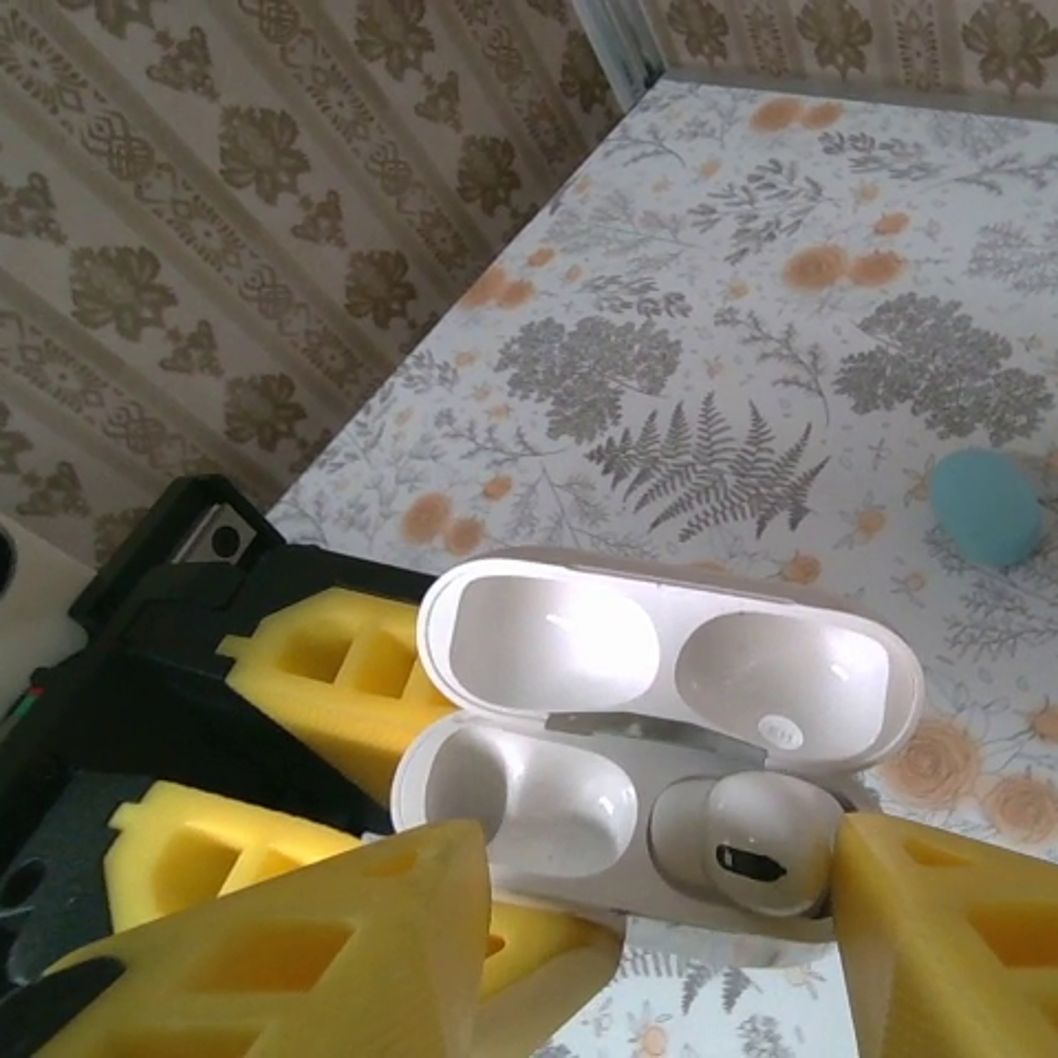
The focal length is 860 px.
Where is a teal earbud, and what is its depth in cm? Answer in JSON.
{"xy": [984, 503], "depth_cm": 39.9}
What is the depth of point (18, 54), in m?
0.511
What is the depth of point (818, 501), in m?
0.466
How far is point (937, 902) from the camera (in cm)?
7.0
